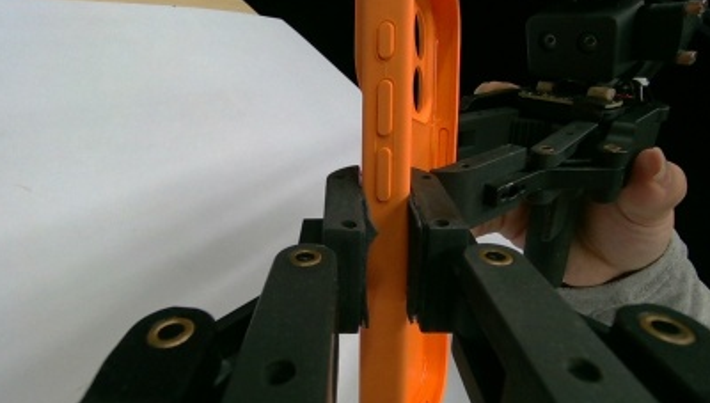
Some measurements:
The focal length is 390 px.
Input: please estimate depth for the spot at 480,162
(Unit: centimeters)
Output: Its depth is about 13.8 centimeters.
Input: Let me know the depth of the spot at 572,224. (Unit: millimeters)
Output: It's about 221 millimeters away.
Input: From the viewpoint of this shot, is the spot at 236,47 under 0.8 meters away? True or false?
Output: True.
